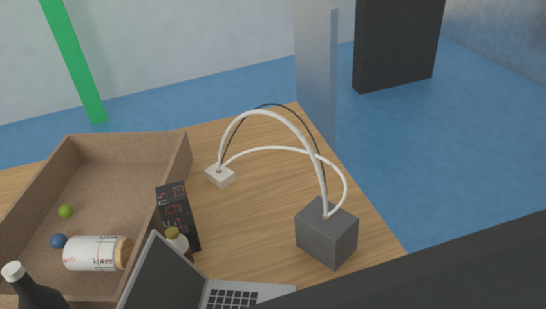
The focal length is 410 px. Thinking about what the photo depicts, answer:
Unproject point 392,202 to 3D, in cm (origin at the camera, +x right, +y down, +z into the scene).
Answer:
(65.0, 26.1, 221.3)

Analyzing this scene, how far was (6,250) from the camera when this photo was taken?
104.0cm

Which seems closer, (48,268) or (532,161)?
(48,268)

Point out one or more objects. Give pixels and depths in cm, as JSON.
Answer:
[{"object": "box", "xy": [178, 212], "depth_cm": 95.5}, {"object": "jar", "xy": [97, 253], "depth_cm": 97.6}, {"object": "ball", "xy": [65, 210], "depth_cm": 116.4}]

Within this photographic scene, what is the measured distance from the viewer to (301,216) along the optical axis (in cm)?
97.0

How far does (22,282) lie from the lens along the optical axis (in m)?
0.689

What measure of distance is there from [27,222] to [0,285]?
17.4 centimetres

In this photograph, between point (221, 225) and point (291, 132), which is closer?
point (221, 225)

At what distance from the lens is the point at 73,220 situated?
1.177 meters

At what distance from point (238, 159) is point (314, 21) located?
112.3 centimetres

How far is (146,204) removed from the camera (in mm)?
1206

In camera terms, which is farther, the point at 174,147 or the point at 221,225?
the point at 174,147

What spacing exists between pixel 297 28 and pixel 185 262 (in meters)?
1.843

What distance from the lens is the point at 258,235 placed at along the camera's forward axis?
3.557 ft

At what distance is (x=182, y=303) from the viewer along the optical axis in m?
0.872

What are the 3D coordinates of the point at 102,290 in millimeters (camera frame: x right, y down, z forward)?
(-411, 329, 982)

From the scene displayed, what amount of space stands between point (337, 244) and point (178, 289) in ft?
1.193

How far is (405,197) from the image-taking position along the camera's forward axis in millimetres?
2235
